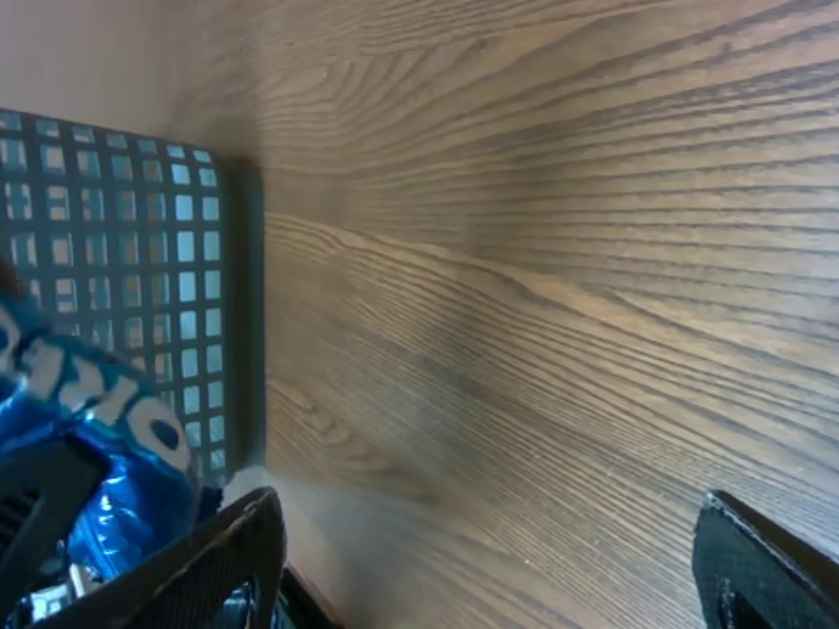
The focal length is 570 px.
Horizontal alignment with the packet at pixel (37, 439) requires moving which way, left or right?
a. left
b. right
a
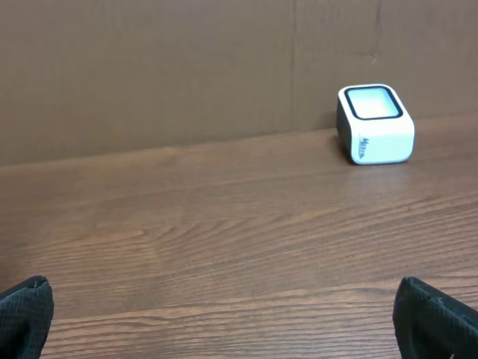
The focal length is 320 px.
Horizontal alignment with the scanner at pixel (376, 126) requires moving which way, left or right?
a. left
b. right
b
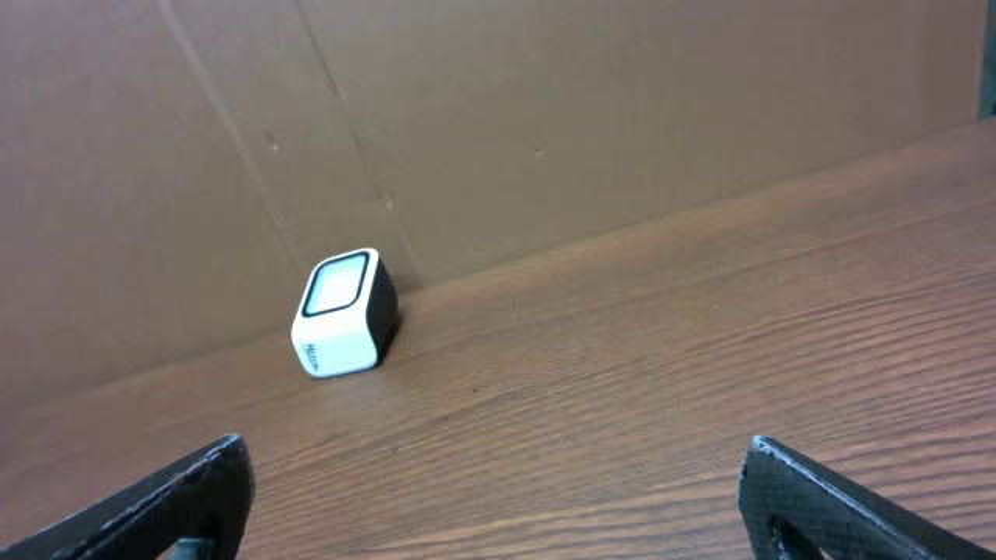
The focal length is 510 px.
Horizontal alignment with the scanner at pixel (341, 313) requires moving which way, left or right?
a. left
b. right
a
